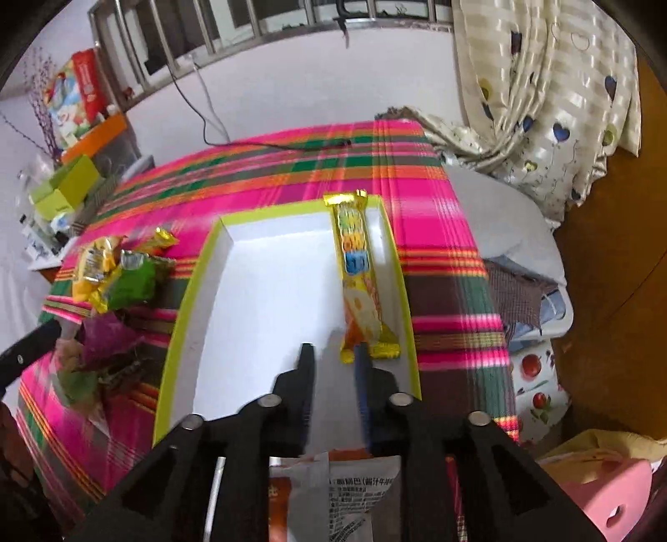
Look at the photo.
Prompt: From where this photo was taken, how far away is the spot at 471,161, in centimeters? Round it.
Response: 53 centimeters

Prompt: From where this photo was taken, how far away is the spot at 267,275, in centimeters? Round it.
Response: 21 centimeters

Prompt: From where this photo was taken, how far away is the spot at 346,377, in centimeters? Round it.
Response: 15 centimeters

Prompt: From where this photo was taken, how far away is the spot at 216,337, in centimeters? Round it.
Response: 18 centimeters

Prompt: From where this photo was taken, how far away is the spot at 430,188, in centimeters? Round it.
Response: 26 centimeters

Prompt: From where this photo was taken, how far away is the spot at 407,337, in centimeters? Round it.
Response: 13 centimeters

